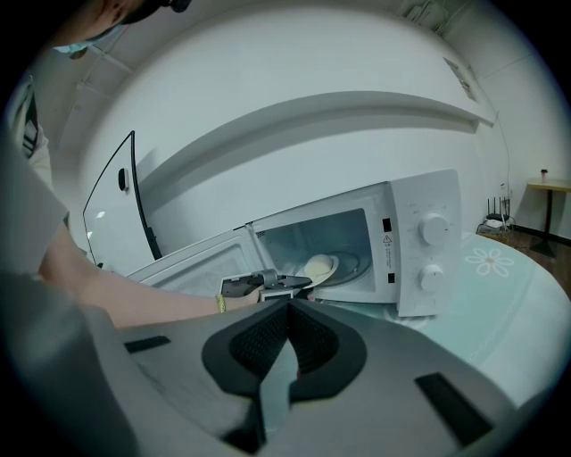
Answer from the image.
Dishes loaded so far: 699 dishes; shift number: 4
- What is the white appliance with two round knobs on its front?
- A microwave oven
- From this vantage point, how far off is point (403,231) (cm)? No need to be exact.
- Depth: 16 centimetres.
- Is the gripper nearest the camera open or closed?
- It looks closed, with its black fingertips touching.
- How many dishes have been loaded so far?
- So far, 699 dishes have been loaded.
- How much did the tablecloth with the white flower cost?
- Can't tell from the photo
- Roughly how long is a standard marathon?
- About 42.2 kilometres
